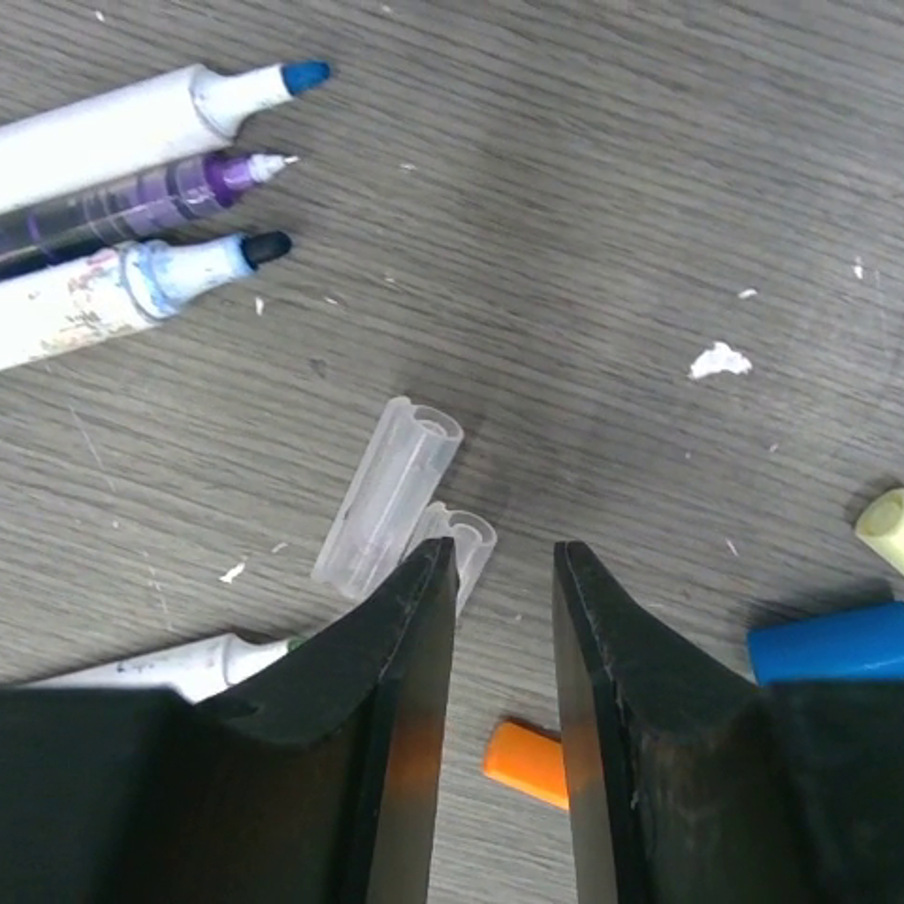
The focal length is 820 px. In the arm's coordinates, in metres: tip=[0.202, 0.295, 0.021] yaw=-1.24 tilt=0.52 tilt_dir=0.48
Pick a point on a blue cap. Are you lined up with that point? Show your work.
Blue cap: pixel (861, 641)
Where the gripper would land: (504, 532)
Error right in the picture ~ 0.068 m
Error up in the picture ~ -0.015 m
Picture right, in the arm's axes = (cos(yaw), sin(yaw)) = (cos(-1.24), sin(-1.24)) = (0.325, -0.946)
Picture up, in the arm's axes = (-sin(yaw), cos(yaw)) = (0.946, 0.325)
Move = error right * picture right + error up * picture up = 0.068 * (0.325, -0.946) + (-0.015) * (0.946, 0.325) = (0.008, -0.069) m
New position = tip + move = (0.202, 0.295) + (0.008, -0.069) = (0.210, 0.226) m
Length of the move = sqrt(0.008**2 + (-0.069)**2) = 0.069 m
Lined up (within 0.02 m)? 0.069 >= 0.02, so no
